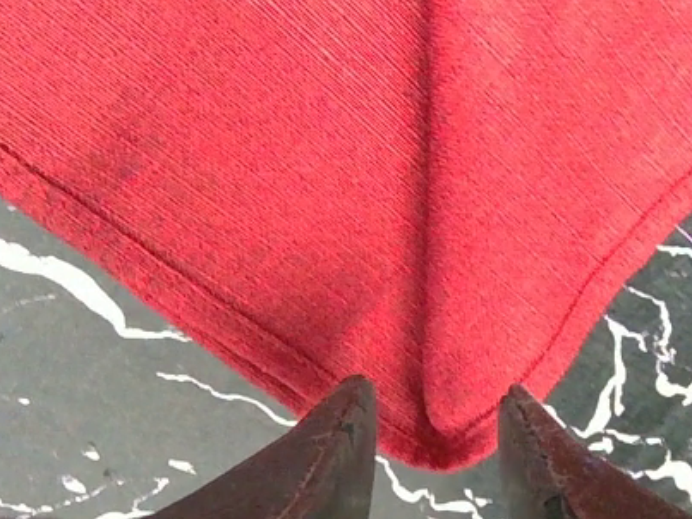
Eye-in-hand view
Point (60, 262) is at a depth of 179 millimeters.
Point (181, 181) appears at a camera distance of 170 millimeters.
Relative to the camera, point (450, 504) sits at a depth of 235 millimeters.
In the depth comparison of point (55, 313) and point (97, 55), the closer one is point (97, 55).
